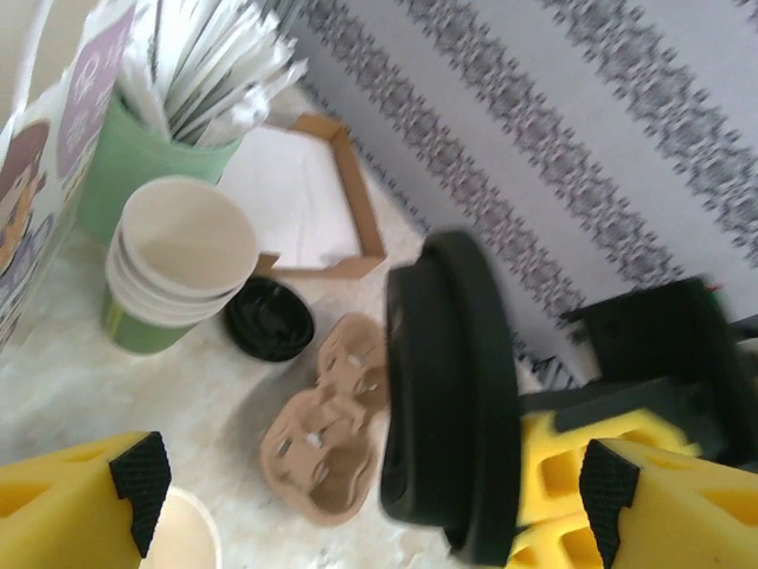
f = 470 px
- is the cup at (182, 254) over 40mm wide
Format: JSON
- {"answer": true}
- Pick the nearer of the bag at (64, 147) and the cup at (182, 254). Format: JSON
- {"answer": "bag"}
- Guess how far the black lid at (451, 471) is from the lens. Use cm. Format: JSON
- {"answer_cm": 10.4}
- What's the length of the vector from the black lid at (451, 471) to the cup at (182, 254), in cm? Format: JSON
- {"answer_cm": 31.3}
